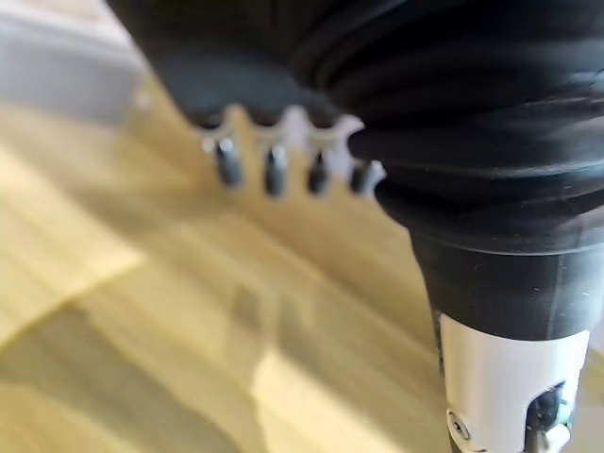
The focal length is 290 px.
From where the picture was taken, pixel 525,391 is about 9 centimeters away.
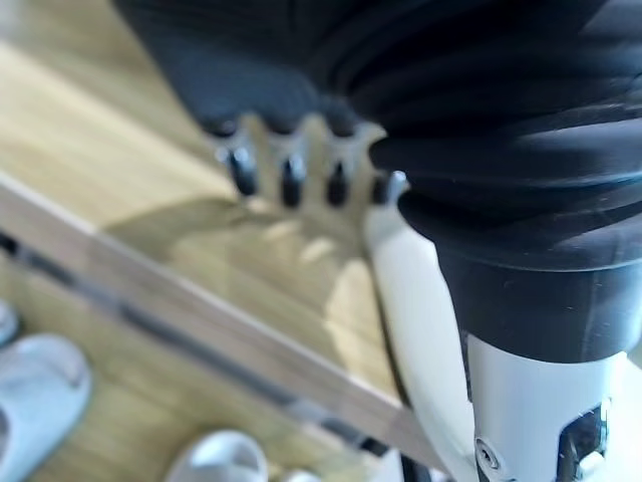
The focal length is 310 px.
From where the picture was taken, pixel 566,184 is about 6 centimeters away.
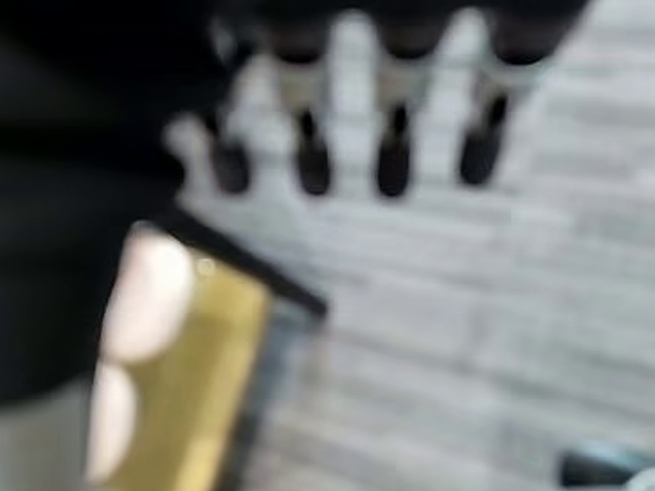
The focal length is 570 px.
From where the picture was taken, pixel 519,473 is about 54 centimeters away.
